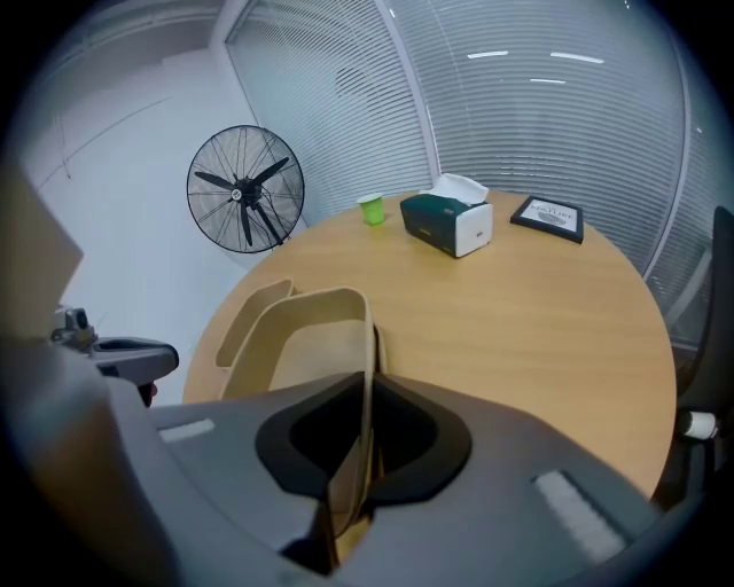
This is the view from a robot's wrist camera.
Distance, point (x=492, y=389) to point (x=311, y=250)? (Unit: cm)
49.5 centimetres

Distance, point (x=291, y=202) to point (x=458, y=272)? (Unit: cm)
103.2 centimetres

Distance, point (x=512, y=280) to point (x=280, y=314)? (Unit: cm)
28.4 centimetres

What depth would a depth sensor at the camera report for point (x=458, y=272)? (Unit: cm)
23.9 centimetres

